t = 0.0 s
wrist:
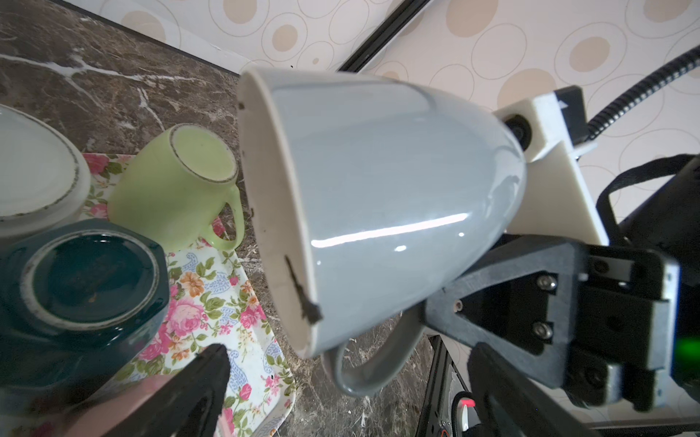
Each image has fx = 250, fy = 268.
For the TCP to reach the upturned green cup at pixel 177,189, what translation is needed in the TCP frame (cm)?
left 13.2 cm / up 2.0 cm / forward 12.4 cm
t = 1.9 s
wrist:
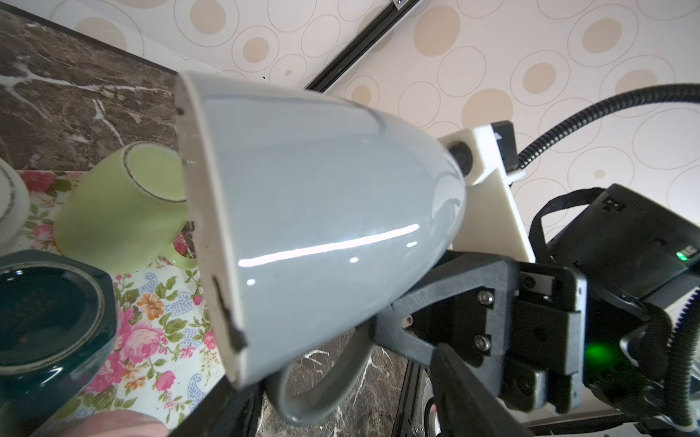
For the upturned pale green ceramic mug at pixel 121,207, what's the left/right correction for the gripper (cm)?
left 16.9 cm
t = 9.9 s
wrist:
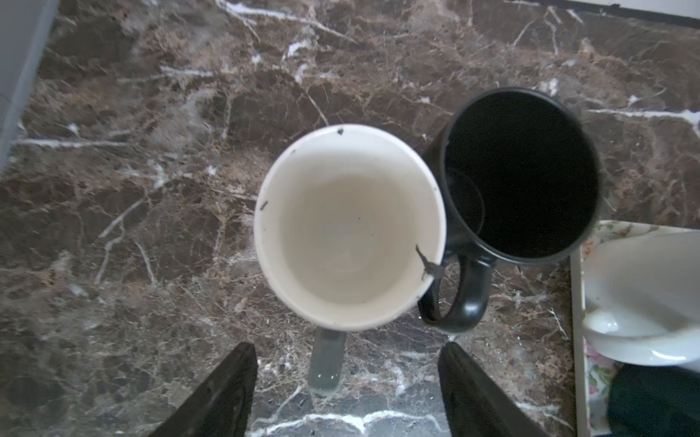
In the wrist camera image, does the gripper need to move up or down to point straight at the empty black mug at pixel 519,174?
up
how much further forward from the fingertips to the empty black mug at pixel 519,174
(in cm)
about 8.6 cm
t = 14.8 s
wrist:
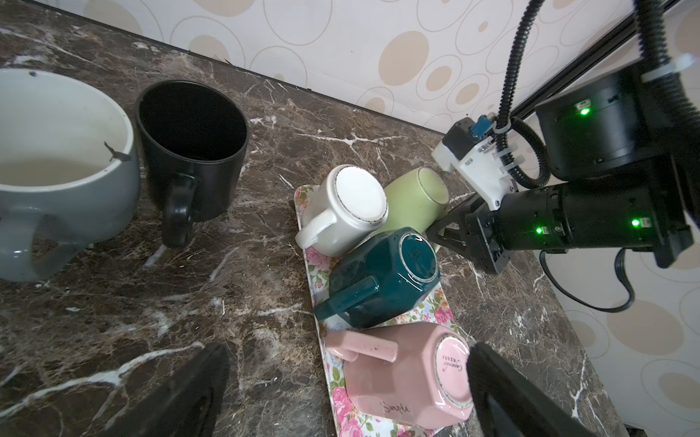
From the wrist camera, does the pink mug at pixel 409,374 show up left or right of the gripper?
right
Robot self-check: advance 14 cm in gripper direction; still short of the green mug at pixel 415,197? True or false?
true
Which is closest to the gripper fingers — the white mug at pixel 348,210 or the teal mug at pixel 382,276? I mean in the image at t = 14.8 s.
the teal mug
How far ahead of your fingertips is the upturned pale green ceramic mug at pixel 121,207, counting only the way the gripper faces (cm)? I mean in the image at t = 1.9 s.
about 11.0 cm
